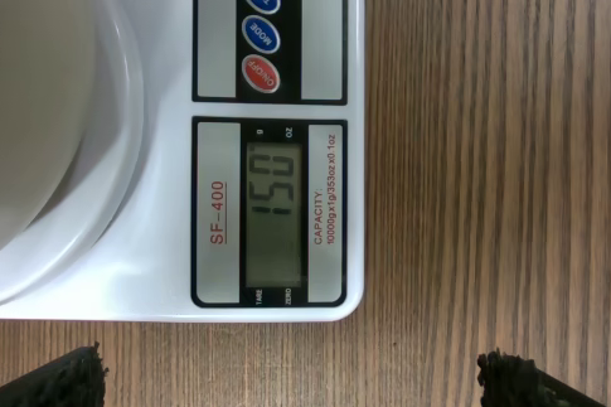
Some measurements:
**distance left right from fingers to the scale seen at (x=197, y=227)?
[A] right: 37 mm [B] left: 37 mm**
[B]

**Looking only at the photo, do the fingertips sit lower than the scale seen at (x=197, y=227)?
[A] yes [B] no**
[A]

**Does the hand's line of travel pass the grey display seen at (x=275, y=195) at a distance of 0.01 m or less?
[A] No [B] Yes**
[A]

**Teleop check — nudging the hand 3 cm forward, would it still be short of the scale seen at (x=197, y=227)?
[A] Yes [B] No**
[A]

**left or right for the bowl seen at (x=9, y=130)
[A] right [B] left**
[B]

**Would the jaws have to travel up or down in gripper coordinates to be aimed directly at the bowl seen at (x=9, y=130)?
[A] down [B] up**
[B]

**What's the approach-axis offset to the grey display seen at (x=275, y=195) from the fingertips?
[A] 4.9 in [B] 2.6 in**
[B]

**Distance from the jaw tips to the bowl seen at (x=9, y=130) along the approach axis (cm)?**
0.6 cm

